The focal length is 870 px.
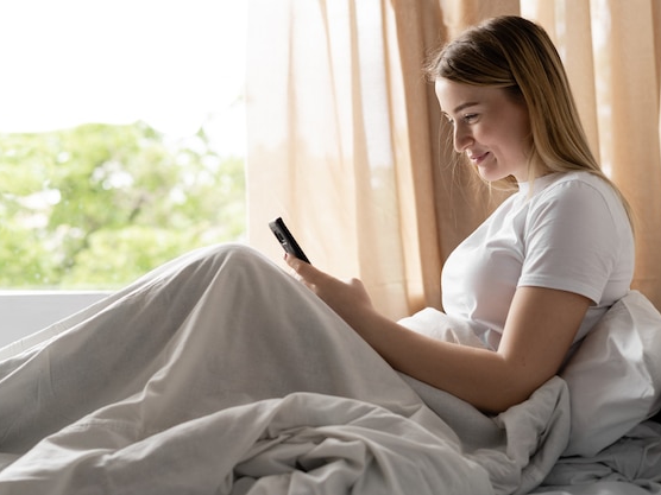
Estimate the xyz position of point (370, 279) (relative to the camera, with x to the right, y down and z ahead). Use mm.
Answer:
(99, 80, 2166)

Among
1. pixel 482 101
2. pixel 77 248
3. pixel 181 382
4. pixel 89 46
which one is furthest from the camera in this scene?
pixel 77 248

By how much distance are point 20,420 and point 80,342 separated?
14 cm

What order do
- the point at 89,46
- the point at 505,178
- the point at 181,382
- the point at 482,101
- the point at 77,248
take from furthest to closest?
the point at 77,248
the point at 89,46
the point at 505,178
the point at 482,101
the point at 181,382

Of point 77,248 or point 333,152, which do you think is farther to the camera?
point 77,248

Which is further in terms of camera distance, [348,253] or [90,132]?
[90,132]

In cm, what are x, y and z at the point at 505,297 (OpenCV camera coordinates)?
(30, 9, 149)

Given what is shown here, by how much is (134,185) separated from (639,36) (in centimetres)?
217

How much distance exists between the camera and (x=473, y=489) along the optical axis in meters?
1.11

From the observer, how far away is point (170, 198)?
11.9 feet

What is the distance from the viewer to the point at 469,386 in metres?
1.35

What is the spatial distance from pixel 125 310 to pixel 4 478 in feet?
1.16

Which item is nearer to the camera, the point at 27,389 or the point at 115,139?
the point at 27,389

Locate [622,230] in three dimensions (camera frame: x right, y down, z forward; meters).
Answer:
(0.49, -0.03, 1.45)

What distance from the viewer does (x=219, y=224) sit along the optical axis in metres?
3.67

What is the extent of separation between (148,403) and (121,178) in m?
2.57

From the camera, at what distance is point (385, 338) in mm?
1397

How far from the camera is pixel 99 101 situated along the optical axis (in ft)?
9.08

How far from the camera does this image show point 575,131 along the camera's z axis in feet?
5.20

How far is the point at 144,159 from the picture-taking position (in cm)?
352

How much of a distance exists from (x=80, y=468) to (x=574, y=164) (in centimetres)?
99

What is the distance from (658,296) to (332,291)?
3.42ft

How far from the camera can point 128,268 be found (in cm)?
369
